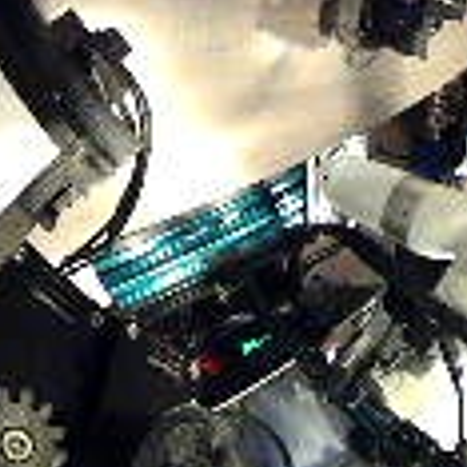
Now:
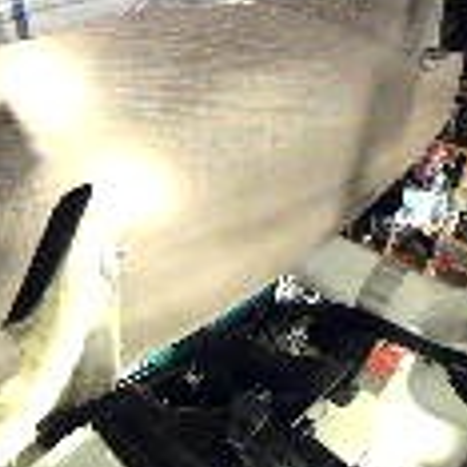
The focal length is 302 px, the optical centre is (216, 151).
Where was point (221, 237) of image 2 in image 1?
[200, 110]
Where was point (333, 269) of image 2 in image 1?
[358, 185]
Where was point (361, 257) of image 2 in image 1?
[386, 172]
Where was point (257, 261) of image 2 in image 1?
[246, 144]
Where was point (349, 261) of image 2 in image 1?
[374, 176]
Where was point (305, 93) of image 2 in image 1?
out of view
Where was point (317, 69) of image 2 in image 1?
out of view
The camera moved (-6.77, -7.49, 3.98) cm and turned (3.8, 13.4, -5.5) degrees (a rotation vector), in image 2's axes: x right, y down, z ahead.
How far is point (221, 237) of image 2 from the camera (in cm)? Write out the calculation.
In image 1: (200, 110)
Lens distortion: small
With the camera's turn undone = (200, 110) rotated by (-3.8, -13.4, 5.5) degrees = (131, 124)
Disparity in y = 124 - 237 = -113 px
Pixels from centre = 124 - 151 = -27 px
Depth = (focal length * move down - pixels from centre * move ahead) / disparity = (302 * (-7.49) - (-27) * 3.98) / (-113) = (-2261.98 - (-107.46)) / (-113) = -2154.52 / (-113) = 19.1 cm
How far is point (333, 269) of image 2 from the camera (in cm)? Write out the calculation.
In image 1: (358, 185)
Lens distortion: too large to triangulate
Depth by eye: about 39.1 cm
